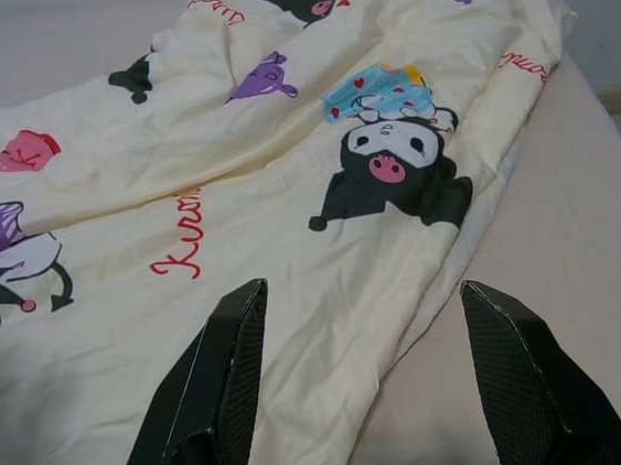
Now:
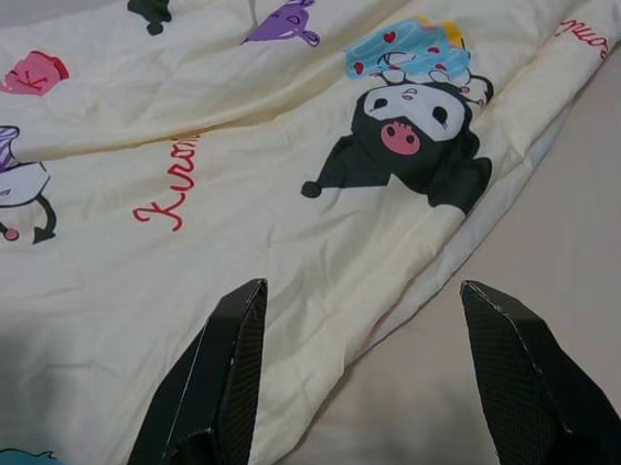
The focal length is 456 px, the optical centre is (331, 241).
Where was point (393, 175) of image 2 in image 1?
[387, 202]
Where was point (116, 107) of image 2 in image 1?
[115, 172]
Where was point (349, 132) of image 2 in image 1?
[340, 169]
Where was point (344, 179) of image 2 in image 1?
[345, 210]
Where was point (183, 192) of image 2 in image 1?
[195, 242]
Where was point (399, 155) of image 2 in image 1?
[389, 184]
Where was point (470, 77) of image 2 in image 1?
[435, 110]
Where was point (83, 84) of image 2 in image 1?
[80, 153]
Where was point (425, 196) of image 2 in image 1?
[418, 218]
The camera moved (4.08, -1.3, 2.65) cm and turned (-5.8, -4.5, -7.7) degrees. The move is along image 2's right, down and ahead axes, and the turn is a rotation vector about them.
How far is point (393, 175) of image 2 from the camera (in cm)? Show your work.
Match in image 1: (387, 202)
Lens distortion: small
Corrected for the turn = (387, 202) rotated by (5.8, 4.5, 7.7) degrees = (433, 165)
Parallax in x = 433 − 393 = 40 px
Pixels from centre = 433 − 331 = 102 px
Depth = (focal length × move right − pixels from centre × move ahead) ÷ parallax = (456 × 4.08 − 102 × 2.65) ÷ 40 = (1860.48 − 270.3) ÷ 40 = 1590.18 ÷ 40 = 39.8 cm
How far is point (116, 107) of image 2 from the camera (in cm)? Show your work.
Match in image 1: (115, 172)
Lens distortion: small
Corrected for the turn = (115, 172) rotated by (5.8, 4.5, 7.7) degrees = (167, 101)
Parallax in x = 167 − 116 = 51 px
Pixels from centre = 167 − 331 = -164 px
Depth = (focal length × move right − pixels from centre × move ahead) ÷ parallax = (456 × 4.08 − (-164) × 2.65) ÷ 51 = (1860.48 − (-434.6)) ÷ 51 = 2295.08 ÷ 51 = 45.0 cm
